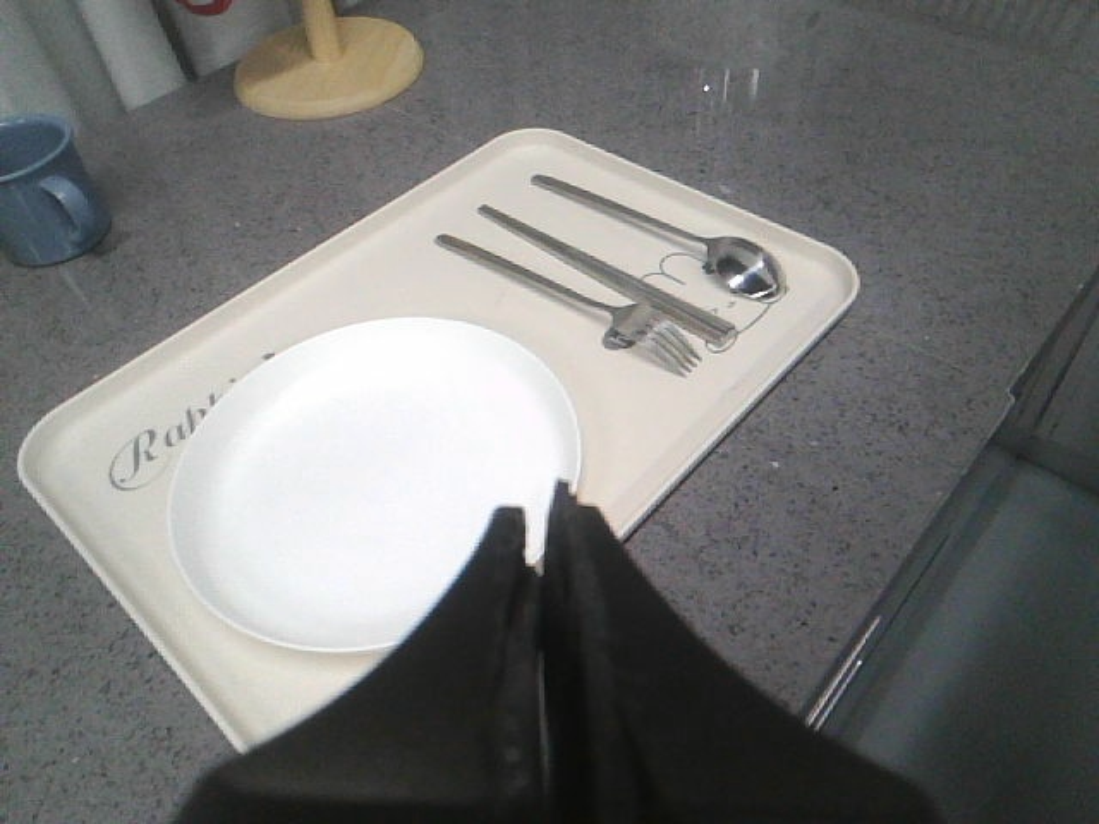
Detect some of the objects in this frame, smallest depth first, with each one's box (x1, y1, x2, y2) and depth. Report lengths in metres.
white plate: [168, 318, 580, 652]; 0.395 m
beige tray: [19, 130, 859, 748]; 0.419 m
silver fork: [436, 233, 701, 376]; 0.438 m
silver spoon: [531, 175, 785, 302]; 0.473 m
blue mug: [0, 115, 112, 266]; 0.517 m
wooden paper towel holder: [235, 0, 424, 120]; 0.693 m

